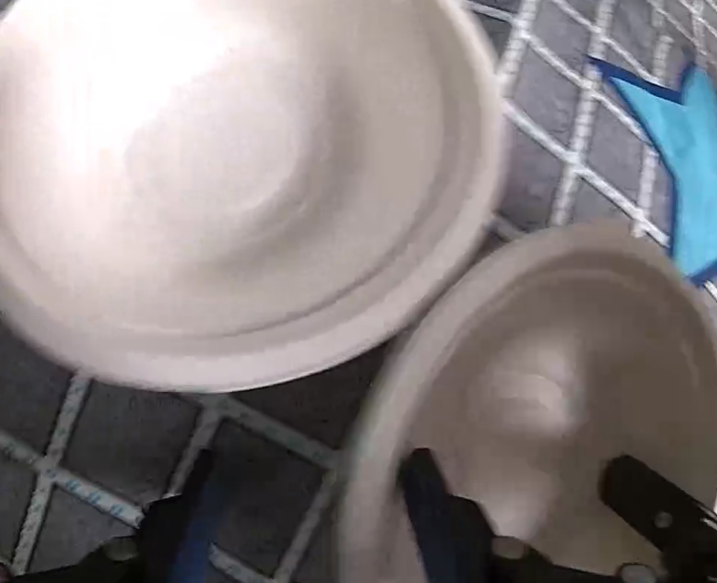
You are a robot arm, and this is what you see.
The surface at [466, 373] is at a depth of 137 millimetres.
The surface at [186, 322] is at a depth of 115 millimetres.
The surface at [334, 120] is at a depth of 134 millimetres.
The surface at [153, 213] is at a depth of 123 millimetres.
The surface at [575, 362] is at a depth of 150 millimetres.
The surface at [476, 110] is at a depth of 140 millimetres.
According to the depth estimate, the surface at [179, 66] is 128 millimetres from the camera.
